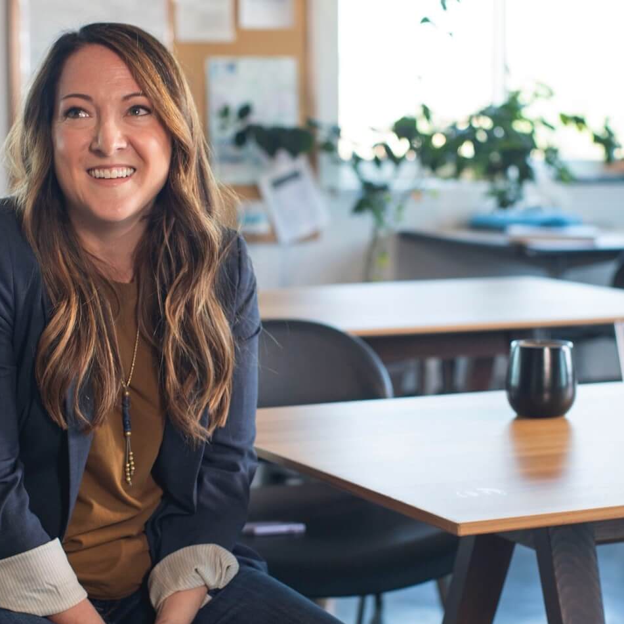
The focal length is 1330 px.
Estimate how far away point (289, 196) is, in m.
5.31
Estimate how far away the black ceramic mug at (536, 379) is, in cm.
186.3
